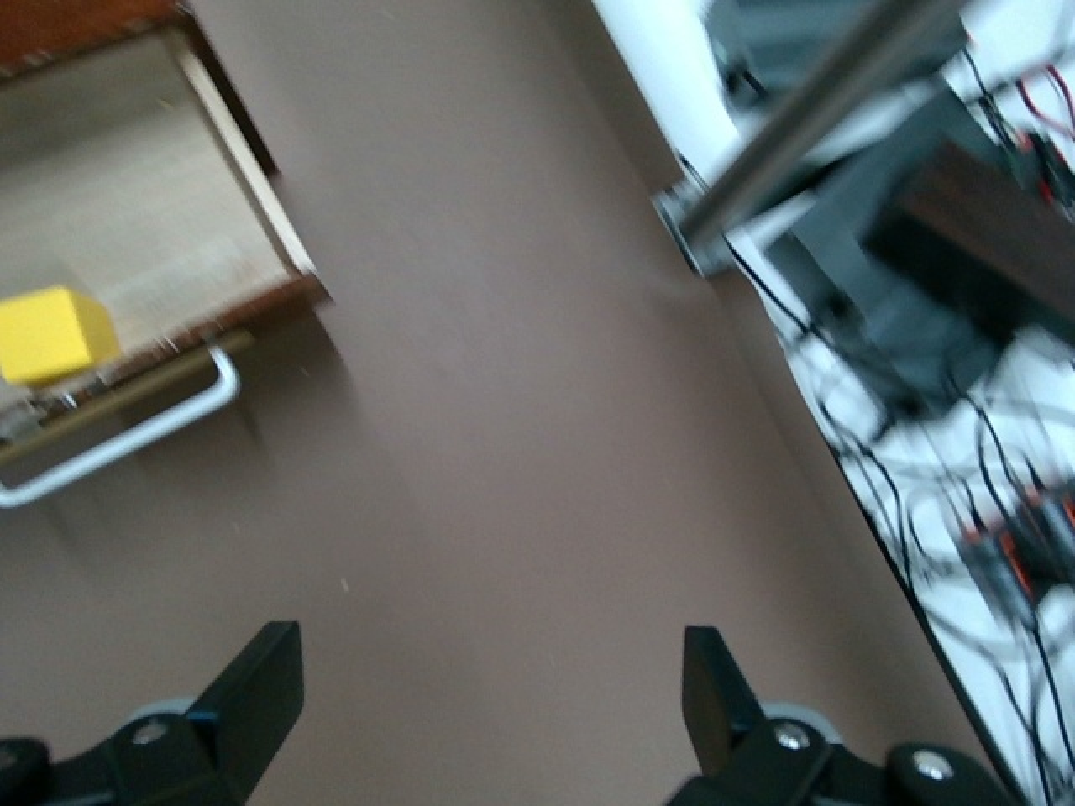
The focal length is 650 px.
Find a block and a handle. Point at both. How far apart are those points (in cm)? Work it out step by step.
Block: pixel (52, 331), depth ~ 36.5 cm
Handle: pixel (135, 437), depth ~ 42.4 cm
Gap across the image ~ 6.4 cm
Depth gap = 42.4 - 36.5 = 5.9 cm
Straight-line distance = sqrt(gap across the image**2 + depth gap**2) = sqrt(6.4**2 + 5.9**2) = 8.7 cm
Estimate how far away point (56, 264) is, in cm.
43.8
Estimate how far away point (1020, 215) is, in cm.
53.6
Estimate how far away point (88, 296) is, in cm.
43.9
